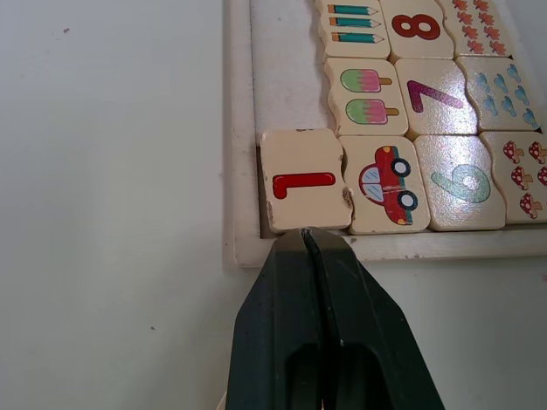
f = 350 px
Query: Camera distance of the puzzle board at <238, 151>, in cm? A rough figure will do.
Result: 12 centimetres
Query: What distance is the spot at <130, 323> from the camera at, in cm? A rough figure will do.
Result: 10 centimetres
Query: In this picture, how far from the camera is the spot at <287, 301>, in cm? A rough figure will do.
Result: 6 centimetres
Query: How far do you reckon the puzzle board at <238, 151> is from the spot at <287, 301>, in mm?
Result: 65 millimetres
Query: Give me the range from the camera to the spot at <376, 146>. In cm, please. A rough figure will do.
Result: 12 centimetres
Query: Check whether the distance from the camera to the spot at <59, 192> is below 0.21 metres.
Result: Yes
